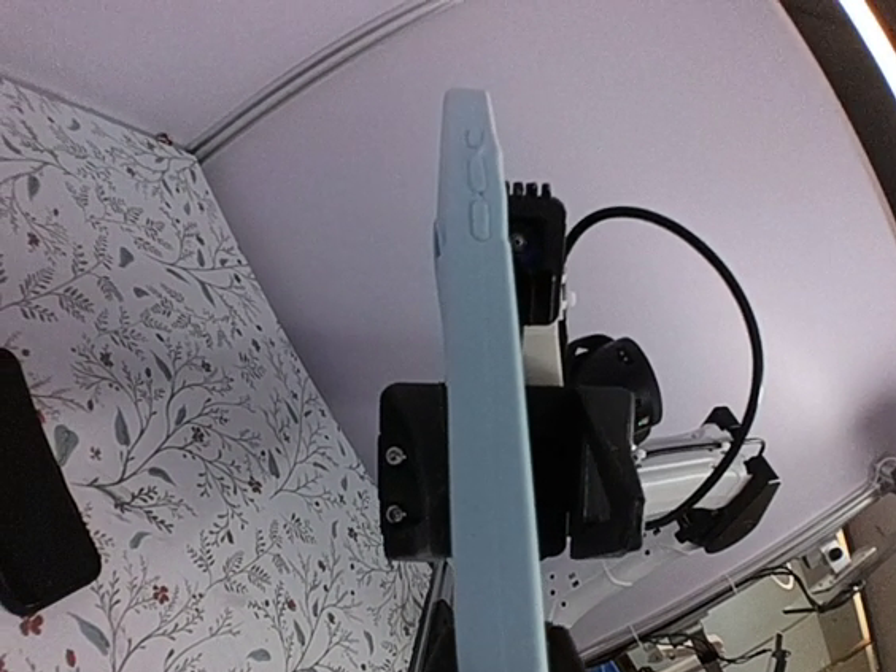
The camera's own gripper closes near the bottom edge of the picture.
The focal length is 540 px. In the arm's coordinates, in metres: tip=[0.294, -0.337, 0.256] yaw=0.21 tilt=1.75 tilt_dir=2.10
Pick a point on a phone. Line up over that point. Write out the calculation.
Phone: pixel (51, 560)
Spot straight below the gripper: below the picture
Offset right in the picture ≈ -0.073 m
Offset up in the picture ≈ 0.107 m
Picture right, in the arm's axes = (cos(yaw), sin(yaw)) = (cos(0.21), sin(0.21)) = (0.978, 0.208)
Picture up, in the arm's axes = (-sin(yaw), cos(yaw)) = (-0.208, 0.978)
Move = offset right × picture right + offset up × picture up = -0.073 × (0.978, 0.208) + 0.107 × (-0.208, 0.978) = (-0.094, 0.089) m
New position = tip + move = (0.294, -0.337) + (-0.094, 0.089) = (0.200, -0.248) m
Distance to move = √((-0.094)² + 0.089²) = 0.129 m
Already lined up (within 0.02 m)? 0.129 ≥ 0.02, so no
